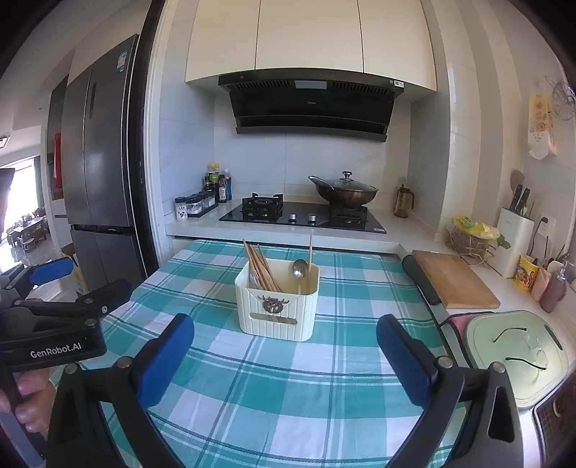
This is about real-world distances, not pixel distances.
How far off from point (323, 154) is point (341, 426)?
1309 millimetres

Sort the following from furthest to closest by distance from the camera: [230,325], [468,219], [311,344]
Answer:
[468,219] > [230,325] > [311,344]

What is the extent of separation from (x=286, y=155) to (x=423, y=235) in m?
0.903

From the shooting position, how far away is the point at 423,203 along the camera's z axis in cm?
97.0

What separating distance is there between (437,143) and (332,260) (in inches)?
30.71

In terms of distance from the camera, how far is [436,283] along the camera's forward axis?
1.614 feet

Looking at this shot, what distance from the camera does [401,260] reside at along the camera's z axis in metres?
0.757

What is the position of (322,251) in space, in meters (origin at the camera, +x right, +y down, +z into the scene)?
(0.146, 0.008, 0.842)

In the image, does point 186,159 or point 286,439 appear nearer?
point 286,439

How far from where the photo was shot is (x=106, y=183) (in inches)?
32.46

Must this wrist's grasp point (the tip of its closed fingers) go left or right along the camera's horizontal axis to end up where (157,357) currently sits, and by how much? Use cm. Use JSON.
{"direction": "left", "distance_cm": 5.6}

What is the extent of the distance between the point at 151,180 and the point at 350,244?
0.867 metres

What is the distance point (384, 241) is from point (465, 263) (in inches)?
13.59

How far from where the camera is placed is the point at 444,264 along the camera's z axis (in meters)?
0.584

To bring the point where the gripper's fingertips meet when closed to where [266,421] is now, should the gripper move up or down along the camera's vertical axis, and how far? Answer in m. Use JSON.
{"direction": "down", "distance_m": 0.234}

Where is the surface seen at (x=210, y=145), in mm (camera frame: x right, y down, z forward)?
(-471, -659, 1239)

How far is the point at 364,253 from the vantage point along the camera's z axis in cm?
83.5

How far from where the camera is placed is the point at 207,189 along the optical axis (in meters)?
1.228

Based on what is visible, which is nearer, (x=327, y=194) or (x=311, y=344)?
(x=311, y=344)

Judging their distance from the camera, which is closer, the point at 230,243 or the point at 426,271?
the point at 426,271

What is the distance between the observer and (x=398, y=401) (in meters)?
0.284

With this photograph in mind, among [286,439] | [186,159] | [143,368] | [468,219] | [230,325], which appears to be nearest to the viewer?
[143,368]

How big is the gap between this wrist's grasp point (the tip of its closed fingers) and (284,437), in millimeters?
271

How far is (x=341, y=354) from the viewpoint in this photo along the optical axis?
0.403 metres

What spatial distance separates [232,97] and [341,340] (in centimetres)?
122.3

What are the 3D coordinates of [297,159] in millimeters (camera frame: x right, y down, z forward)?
(83, -546, 1274)

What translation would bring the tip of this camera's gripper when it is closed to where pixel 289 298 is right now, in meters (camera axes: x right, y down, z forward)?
(0.009, 0.052, 0.262)
